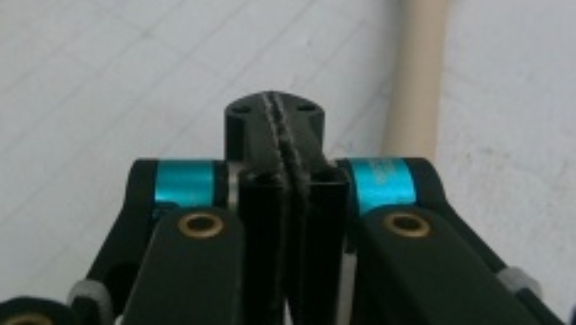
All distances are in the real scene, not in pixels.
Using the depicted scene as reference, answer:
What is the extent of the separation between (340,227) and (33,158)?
4.51 inches

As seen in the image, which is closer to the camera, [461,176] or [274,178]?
[274,178]

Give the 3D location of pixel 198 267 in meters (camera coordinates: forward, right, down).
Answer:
(0.061, -0.010, 0.012)

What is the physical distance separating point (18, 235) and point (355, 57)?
117 mm

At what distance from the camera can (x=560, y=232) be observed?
149 mm

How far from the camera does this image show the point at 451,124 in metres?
0.166

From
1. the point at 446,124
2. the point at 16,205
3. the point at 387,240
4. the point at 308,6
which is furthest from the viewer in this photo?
the point at 308,6

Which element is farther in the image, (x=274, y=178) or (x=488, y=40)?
(x=488, y=40)

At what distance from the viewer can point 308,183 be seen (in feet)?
0.239

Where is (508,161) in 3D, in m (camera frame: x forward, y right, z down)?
(0.160, 0.061, -0.001)

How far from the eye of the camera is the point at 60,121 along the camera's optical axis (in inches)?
6.33

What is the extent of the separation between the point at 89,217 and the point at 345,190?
3.73 inches

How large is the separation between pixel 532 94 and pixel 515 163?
2.7 centimetres

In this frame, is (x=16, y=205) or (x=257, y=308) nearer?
(x=257, y=308)

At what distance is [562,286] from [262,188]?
10.1 centimetres

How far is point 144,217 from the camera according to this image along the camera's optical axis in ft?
0.242

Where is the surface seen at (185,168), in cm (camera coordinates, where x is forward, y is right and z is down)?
(7.9, -1.5, 0.1)

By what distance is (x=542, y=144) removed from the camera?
0.164 metres

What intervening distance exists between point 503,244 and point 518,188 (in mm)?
18

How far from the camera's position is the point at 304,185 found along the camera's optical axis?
73 millimetres

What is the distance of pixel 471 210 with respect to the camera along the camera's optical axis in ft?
0.496

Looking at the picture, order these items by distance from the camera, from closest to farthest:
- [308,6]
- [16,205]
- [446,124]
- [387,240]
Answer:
[387,240]
[16,205]
[446,124]
[308,6]

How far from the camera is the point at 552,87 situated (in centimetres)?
17.5
